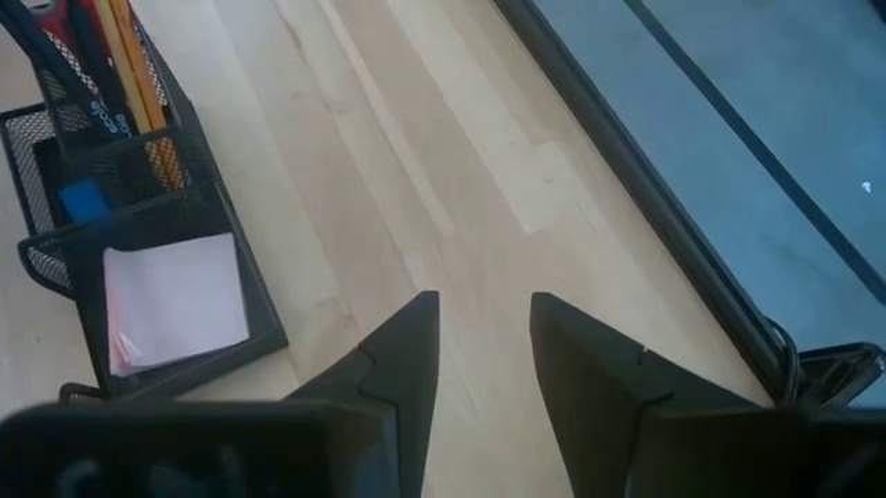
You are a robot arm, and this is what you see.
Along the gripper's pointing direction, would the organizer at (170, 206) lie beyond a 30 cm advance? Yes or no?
No.
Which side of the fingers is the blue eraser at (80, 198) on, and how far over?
9.1 in left.
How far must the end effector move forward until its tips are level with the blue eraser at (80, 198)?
6.6 in.
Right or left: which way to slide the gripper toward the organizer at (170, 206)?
Left.
